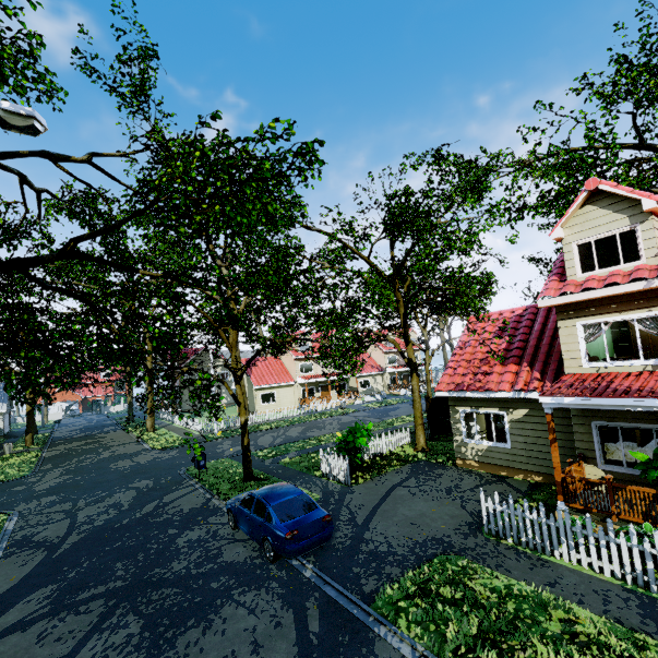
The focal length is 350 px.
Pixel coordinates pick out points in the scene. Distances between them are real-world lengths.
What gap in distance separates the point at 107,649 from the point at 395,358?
47861 millimetres

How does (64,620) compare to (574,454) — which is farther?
(574,454)

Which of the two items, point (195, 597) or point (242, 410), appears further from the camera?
point (242, 410)

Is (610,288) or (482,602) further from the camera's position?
(610,288)

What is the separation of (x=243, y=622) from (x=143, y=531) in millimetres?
6644

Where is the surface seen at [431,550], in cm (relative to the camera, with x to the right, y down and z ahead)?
(263, 573, 890)

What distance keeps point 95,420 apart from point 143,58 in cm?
4855

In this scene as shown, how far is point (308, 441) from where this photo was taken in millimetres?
23819

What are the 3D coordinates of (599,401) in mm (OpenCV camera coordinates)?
(6684, 1814, 8742)

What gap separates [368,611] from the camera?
699 centimetres

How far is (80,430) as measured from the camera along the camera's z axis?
41.9 metres

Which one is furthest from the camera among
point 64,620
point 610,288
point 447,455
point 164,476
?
point 164,476

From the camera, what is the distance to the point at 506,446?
44.2 feet

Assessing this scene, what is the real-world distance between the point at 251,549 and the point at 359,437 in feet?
20.7

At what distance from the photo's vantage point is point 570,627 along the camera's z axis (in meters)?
6.12

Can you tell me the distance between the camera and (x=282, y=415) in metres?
36.0

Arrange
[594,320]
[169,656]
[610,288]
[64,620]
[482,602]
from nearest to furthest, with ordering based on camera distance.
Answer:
[169,656] < [482,602] < [64,620] < [610,288] < [594,320]

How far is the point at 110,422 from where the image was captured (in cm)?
4755

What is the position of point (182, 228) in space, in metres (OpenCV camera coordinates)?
(-2.82, -1.91, 6.71)

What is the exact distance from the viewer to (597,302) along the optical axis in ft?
34.4

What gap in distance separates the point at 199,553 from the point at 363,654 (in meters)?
5.94

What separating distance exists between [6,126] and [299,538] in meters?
9.70

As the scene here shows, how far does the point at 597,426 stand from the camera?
1048cm
